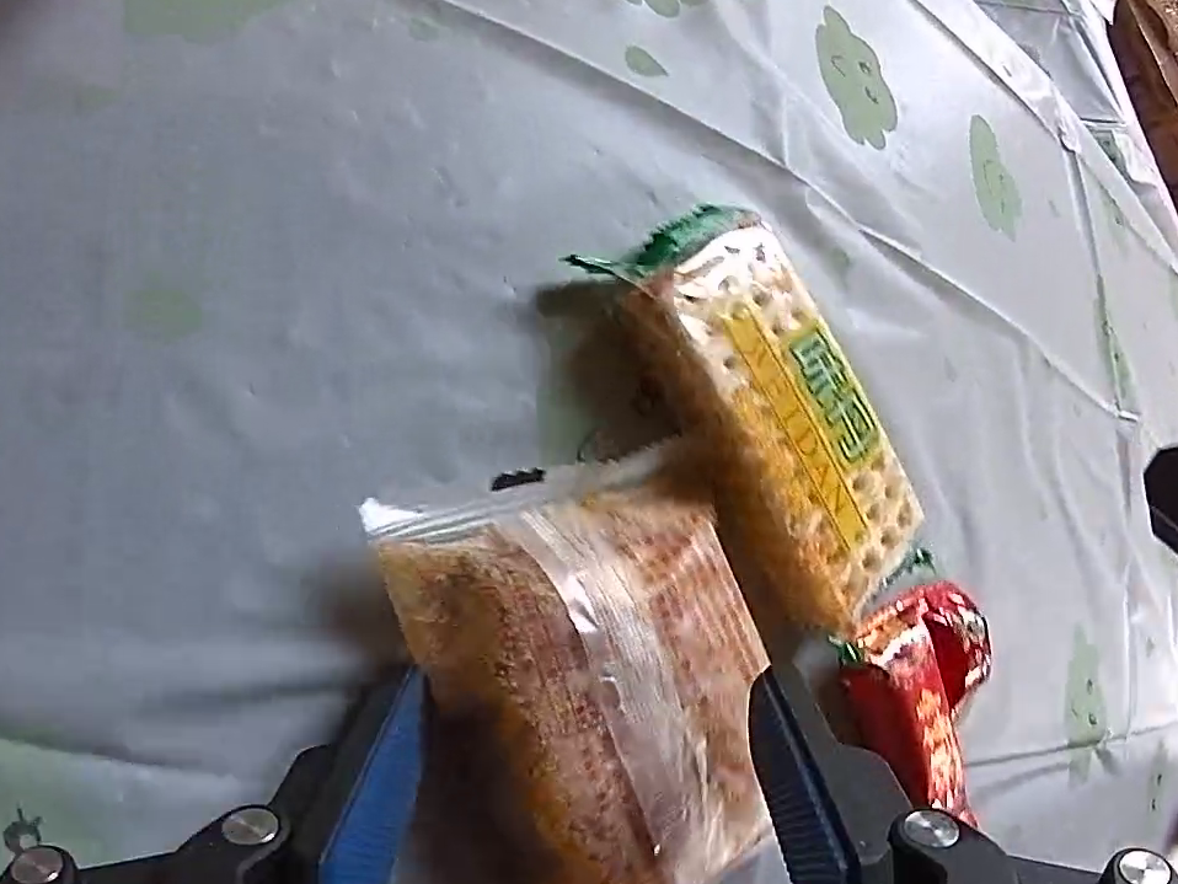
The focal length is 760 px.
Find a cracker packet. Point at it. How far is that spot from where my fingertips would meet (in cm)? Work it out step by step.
Where the fingertips would meet: at (587, 676), depth ~ 13.1 cm
Cracker packet: at (571, 611), depth ~ 11.0 cm
Forward = object depth - fingertip depth = 11.0 - 13.1 = -2.1 cm
Right of the fingertips ~ -0.2 cm
Down from the fingertips ~ -1.5 cm
Total distance = sqrt(forward**2 + right**2 + down**2) = sqrt((-2.1)**2 + (-0.2)**2 + (-1.5)**2) = 2.6 cm
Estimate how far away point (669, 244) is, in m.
0.163
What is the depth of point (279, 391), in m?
0.121
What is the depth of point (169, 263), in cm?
11.3
